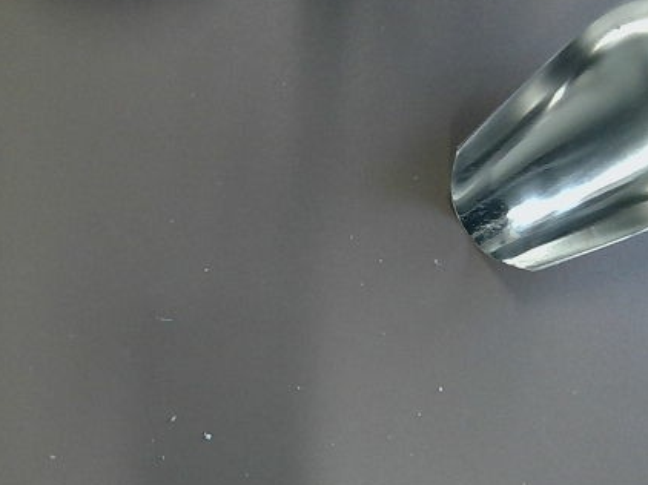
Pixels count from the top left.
<question>Report the depth value at the scoop near [611, 131]. [inches] Just the number.</question>
<answer>12.5</answer>
<question>Can you estimate how far the point at [200, 470] is from the scoop near [611, 131]? [inches] Just the number.</question>
<answer>9.9</answer>
<question>Camera distance of the point at [34, 46]? [inches] Just the number.</question>
<answer>14.6</answer>
<question>Need depth of the point at [401, 464] from the camera. [inches] Just the number.</question>
<answer>13.4</answer>
<question>Does the point at [424, 330] lie beyond 7 inches of the camera? (Y/N)</question>
<answer>Y</answer>
<question>depth from camera for the point at [645, 131]
[inches] Just the number.</question>
<answer>12.4</answer>
